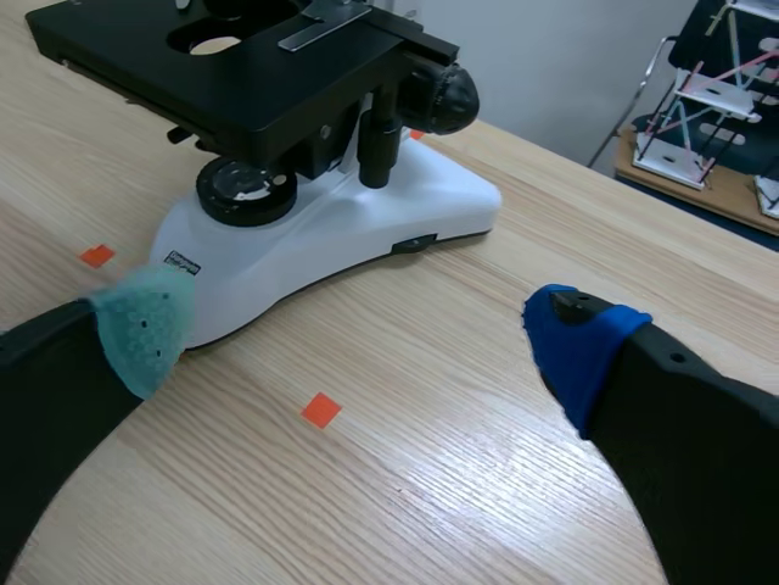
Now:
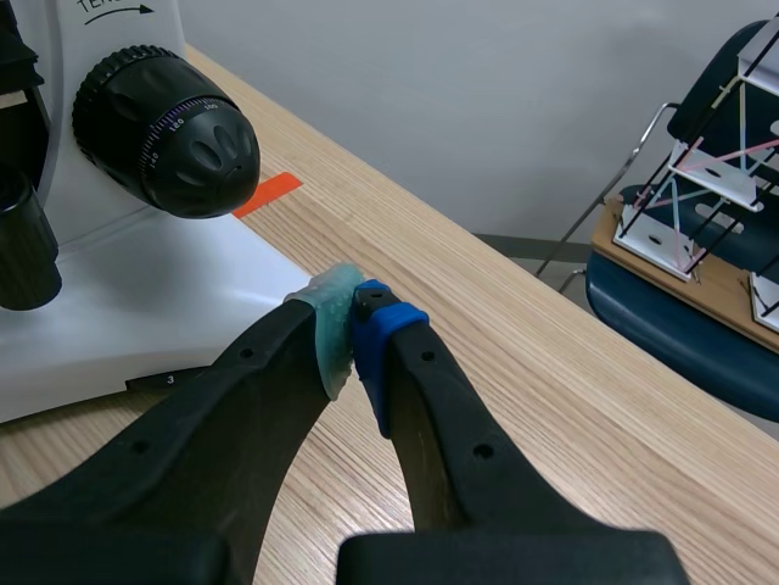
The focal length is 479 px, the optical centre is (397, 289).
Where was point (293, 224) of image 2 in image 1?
hidden
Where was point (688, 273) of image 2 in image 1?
[701, 182]
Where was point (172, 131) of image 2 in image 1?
[447, 83]
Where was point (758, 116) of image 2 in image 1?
[749, 36]
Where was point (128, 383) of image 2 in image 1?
[393, 246]
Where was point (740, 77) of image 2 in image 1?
[729, 5]
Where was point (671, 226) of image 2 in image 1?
[681, 145]
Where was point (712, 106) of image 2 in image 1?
[706, 34]
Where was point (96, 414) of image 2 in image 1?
[372, 271]
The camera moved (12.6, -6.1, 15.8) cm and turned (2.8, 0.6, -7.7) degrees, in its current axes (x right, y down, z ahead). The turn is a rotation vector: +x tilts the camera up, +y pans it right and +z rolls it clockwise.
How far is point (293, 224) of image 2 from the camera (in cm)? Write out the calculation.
Match in image 1: hidden, so can't triangulate
Depth: about 35.6 cm
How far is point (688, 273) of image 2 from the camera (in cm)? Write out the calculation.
Match in image 1: (701, 182)
Lens distortion: small
With the camera's turn undone = (701, 182) rotated by (-2.8, -0.6, 7.7) degrees = (702, 247)
Parallax in y = 247 - 273 = -26 px
Pixels from centre = 247 - 289 = -42 px
Depth = (focal length * move down - pixels from centre * move ahead) / parallax = (479 * (-6.1) - (-42) * 15.8) / (-26) = (-2921.9 - (-663.6)) / (-26) = -2258.3 / (-26) = 86.9 cm
